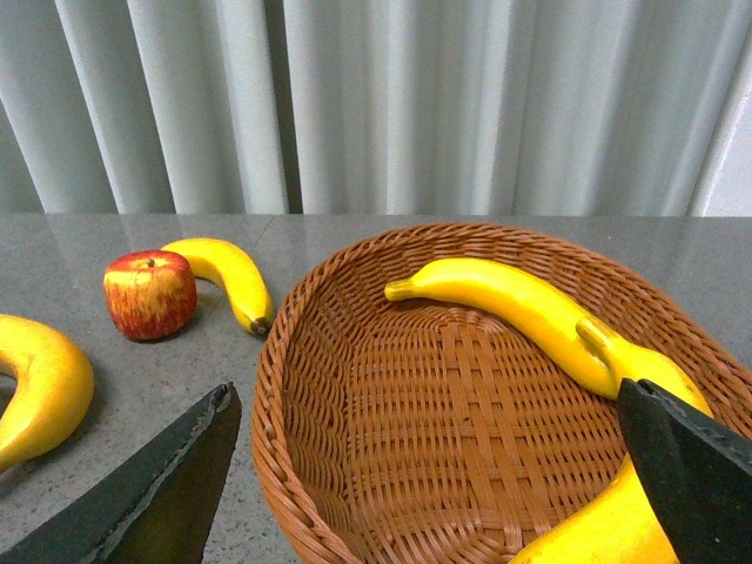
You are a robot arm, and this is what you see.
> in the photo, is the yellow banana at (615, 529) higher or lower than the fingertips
The yellow banana at (615, 529) is lower in the photo.
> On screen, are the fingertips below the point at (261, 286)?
Yes.
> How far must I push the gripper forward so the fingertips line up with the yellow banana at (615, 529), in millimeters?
Approximately 34mm.
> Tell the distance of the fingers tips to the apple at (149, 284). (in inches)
12.4in from the fingertips.
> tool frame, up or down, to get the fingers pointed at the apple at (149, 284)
Go down.
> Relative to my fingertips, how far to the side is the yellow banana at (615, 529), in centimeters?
Should be 8.5cm to the right.
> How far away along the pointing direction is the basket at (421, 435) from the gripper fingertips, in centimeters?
12.0cm in the pointing direction.
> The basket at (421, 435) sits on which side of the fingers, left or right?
Hmm, right.
